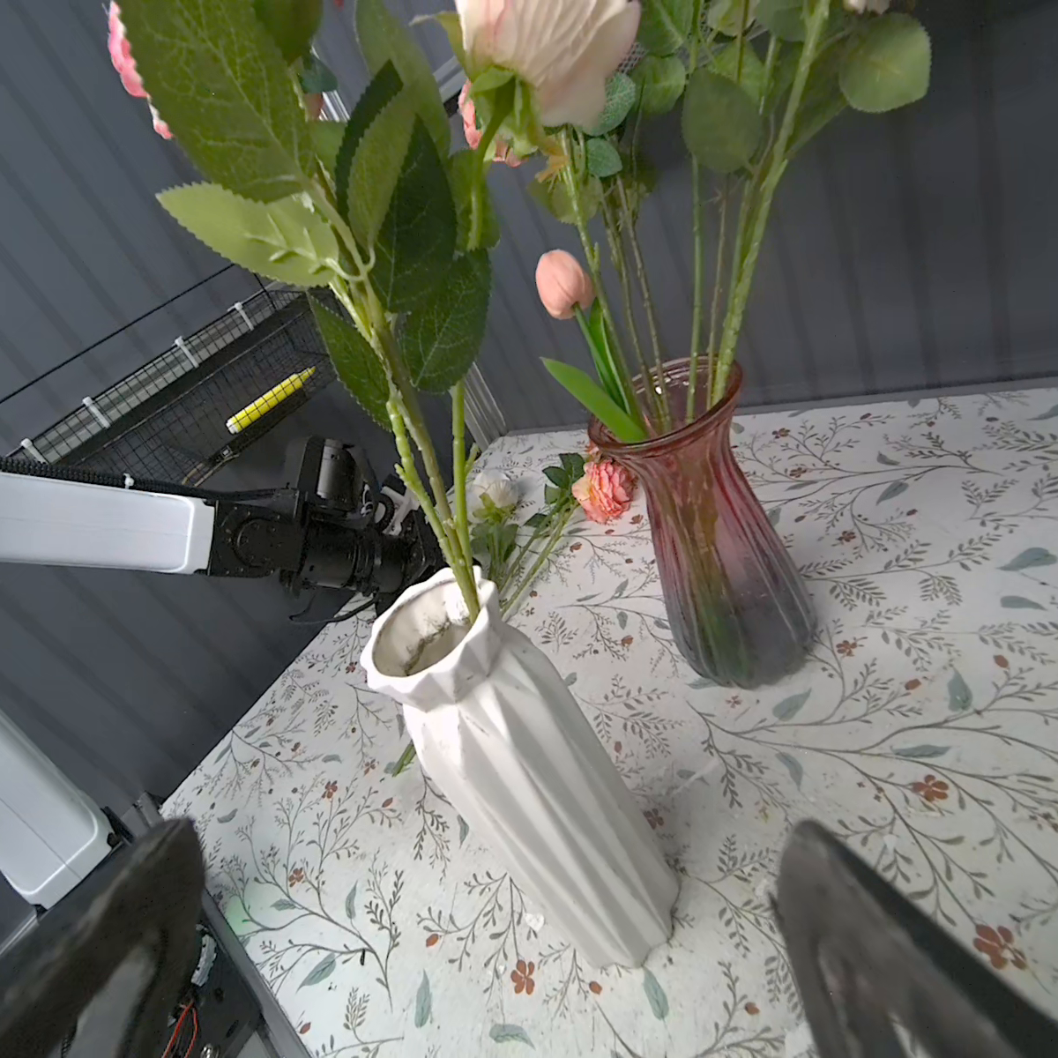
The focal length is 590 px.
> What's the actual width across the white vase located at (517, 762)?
74 mm
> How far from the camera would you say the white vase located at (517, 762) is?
265 mm
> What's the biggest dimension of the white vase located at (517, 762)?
242 mm
